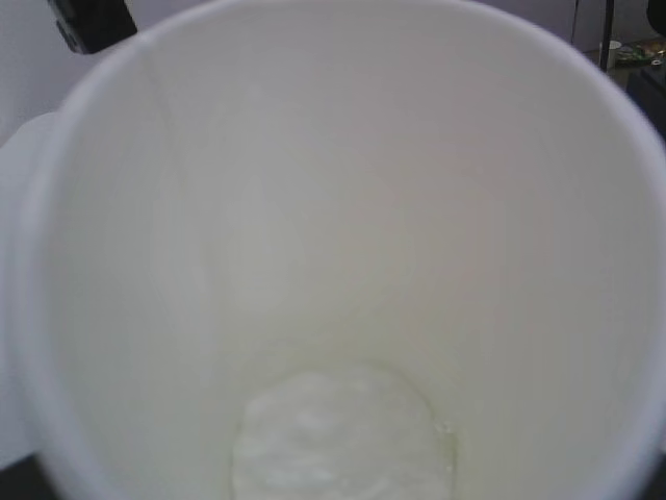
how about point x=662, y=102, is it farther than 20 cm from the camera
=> yes
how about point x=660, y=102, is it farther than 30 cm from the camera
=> yes
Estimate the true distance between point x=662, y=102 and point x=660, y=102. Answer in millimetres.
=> about 2 mm
